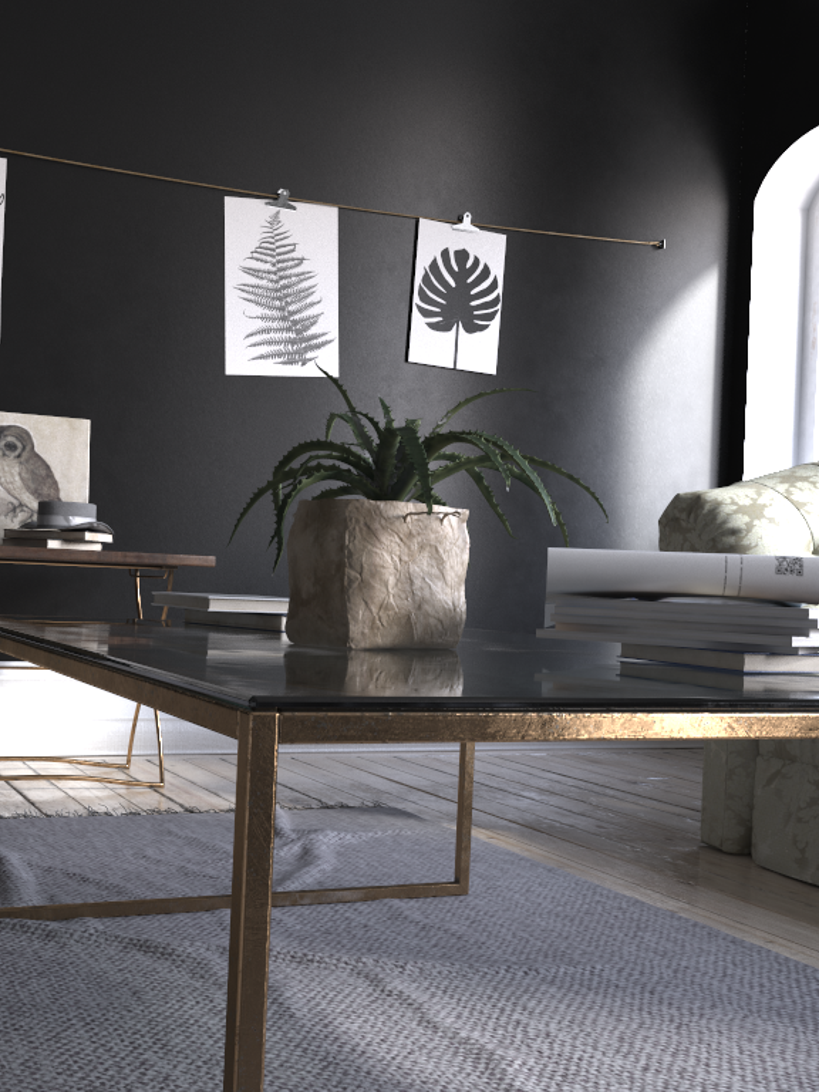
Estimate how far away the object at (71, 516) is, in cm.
387.7
